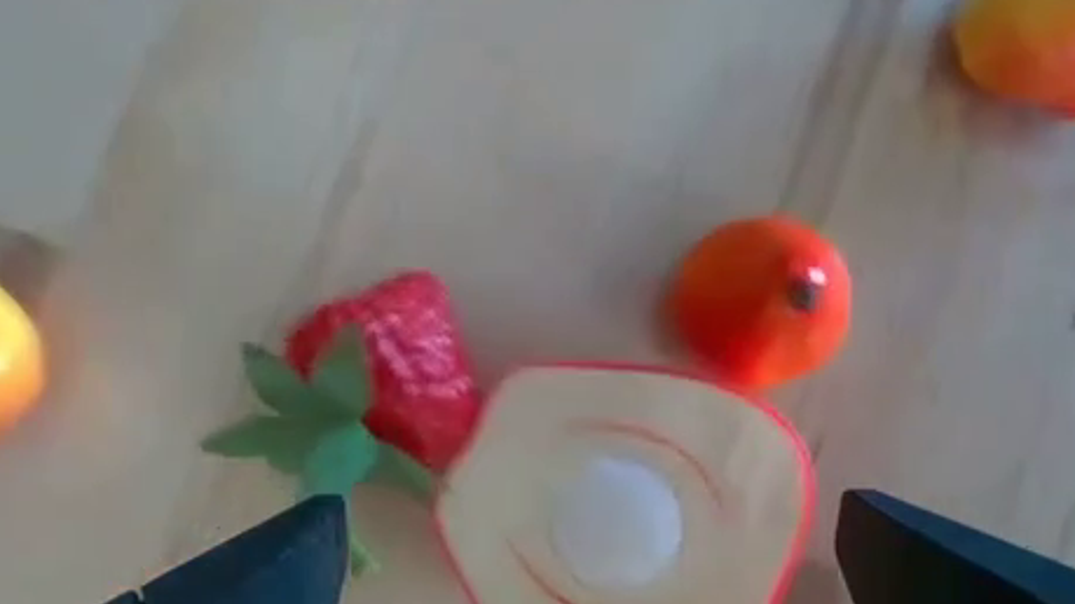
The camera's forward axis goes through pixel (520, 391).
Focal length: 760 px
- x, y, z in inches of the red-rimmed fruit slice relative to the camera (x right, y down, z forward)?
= (0.5, 0.7, 4.5)
